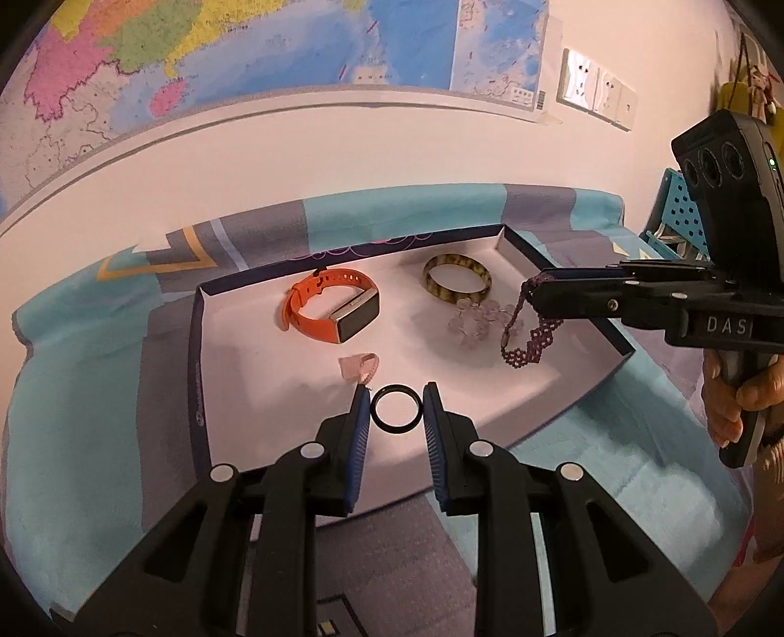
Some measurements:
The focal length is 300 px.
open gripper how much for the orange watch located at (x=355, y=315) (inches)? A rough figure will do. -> 3
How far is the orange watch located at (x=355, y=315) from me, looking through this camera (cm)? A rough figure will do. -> 20
